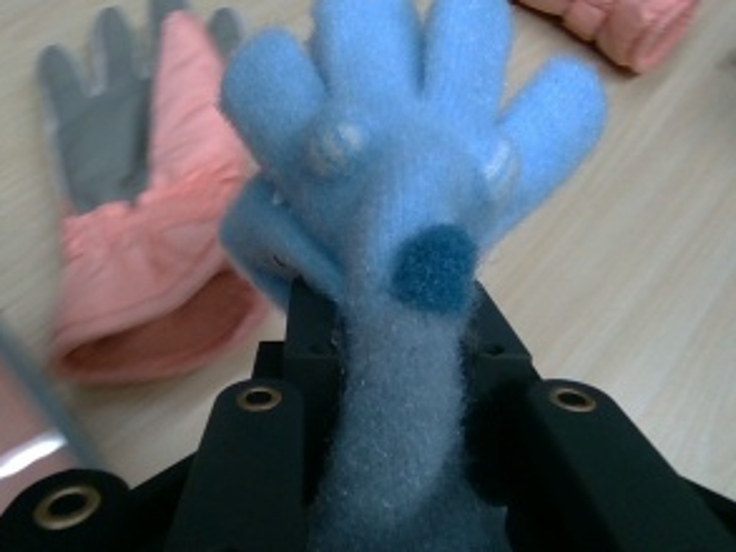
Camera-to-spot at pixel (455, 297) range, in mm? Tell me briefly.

Approximately 83 mm.

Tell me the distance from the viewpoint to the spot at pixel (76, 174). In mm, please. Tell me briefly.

Looks like 241 mm.

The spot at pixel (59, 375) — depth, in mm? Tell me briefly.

223 mm, roughly.

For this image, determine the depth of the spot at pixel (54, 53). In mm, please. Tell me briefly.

277 mm from the camera.

